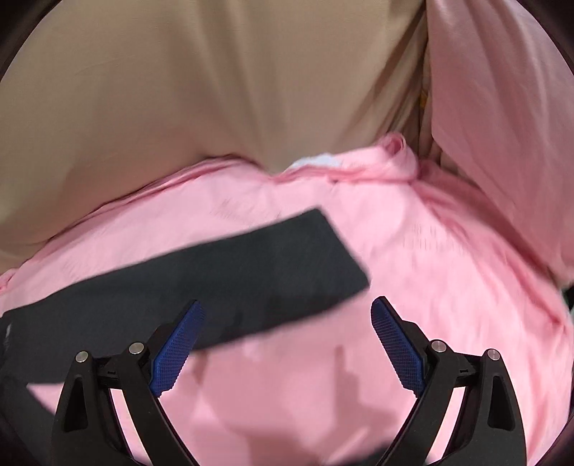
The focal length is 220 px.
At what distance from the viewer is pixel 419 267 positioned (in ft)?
0.592

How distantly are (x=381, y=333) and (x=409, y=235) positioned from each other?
5.63 inches

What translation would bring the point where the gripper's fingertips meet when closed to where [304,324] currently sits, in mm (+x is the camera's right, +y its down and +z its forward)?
(10, 28, 38)

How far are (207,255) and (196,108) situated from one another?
6.92 inches

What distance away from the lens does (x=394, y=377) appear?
12.6cm

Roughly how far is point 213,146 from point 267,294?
0.219 meters

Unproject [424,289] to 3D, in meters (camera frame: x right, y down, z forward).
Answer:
(0.117, 0.040, 0.165)

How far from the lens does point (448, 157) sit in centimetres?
22.5

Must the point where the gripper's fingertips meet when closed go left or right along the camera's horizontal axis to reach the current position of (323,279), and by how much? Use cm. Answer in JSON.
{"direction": "right", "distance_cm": 2.8}

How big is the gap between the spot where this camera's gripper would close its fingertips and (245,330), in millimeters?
62

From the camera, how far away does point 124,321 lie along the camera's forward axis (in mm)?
172

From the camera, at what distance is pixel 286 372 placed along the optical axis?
0.144m

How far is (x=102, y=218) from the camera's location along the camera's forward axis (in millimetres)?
291

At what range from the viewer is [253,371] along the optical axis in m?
0.146

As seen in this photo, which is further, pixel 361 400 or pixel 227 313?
pixel 227 313

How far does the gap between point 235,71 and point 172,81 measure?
7.3cm

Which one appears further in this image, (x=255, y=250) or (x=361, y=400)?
(x=255, y=250)

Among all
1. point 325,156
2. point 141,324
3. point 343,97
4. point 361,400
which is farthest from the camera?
point 325,156

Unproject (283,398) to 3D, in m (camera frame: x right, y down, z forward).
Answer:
(-0.004, 0.109, 0.130)

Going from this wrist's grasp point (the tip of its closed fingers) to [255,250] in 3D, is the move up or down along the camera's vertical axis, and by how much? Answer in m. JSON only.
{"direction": "up", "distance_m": 0.030}

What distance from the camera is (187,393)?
5.26 inches

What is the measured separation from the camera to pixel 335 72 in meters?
0.198

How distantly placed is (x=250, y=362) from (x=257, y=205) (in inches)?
7.03

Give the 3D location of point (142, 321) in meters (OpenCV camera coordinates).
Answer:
(-0.143, 0.075, 0.173)

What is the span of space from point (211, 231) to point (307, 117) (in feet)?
0.590

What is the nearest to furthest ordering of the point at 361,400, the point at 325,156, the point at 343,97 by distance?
the point at 361,400
the point at 343,97
the point at 325,156
